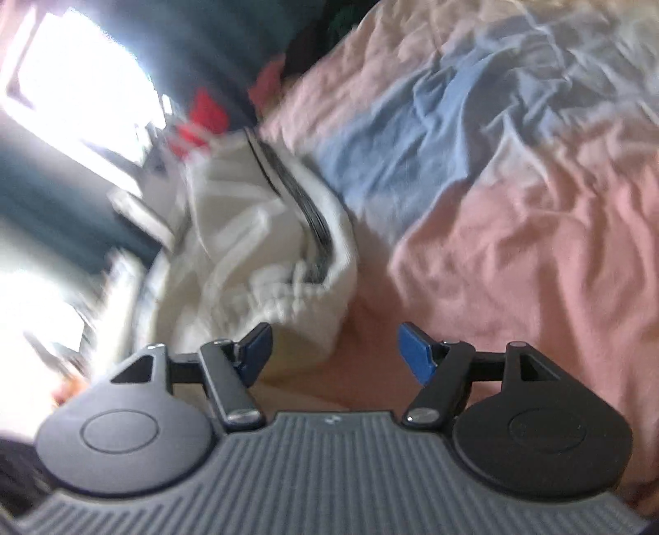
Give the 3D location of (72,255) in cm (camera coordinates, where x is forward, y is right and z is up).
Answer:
(169.4, -199.6, 1.2)

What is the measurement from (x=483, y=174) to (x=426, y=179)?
0.190 ft

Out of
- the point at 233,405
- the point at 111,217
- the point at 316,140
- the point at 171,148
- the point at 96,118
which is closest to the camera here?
the point at 233,405

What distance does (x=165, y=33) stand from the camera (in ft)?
3.537

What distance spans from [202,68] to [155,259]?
4.345 ft

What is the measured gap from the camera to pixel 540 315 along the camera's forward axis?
124 mm

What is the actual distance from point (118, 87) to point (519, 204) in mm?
2066

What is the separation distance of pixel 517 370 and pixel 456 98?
0.921 feet

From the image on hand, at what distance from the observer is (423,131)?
281mm

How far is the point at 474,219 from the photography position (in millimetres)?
186

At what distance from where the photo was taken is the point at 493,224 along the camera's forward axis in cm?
17.0

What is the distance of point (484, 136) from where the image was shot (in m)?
0.215

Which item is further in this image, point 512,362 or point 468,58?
point 468,58

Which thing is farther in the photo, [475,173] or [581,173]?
[475,173]

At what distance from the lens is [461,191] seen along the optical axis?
0.212 m

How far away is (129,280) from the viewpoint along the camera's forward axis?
5.359 ft

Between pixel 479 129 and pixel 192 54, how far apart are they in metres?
1.612

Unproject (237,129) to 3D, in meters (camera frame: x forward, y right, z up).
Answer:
(1.430, -0.505, 0.661)

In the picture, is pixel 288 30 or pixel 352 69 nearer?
pixel 352 69

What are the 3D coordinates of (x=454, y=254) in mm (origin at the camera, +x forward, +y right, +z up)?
(185, 75, 2)

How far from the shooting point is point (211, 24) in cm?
112.3

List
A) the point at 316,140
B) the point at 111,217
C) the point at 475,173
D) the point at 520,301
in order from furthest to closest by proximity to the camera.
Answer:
the point at 111,217
the point at 316,140
the point at 475,173
the point at 520,301

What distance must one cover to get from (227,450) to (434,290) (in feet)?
0.519
